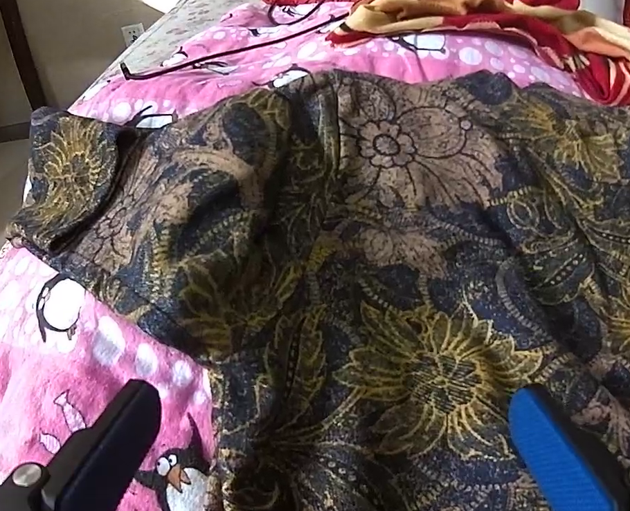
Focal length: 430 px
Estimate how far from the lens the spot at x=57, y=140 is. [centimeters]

26 cm.

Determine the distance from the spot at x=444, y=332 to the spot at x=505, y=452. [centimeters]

7 cm.

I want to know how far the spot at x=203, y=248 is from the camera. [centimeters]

18 cm.

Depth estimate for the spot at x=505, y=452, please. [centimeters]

15 cm.

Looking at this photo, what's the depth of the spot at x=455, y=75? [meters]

0.28 m.

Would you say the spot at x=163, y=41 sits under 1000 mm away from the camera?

Yes.

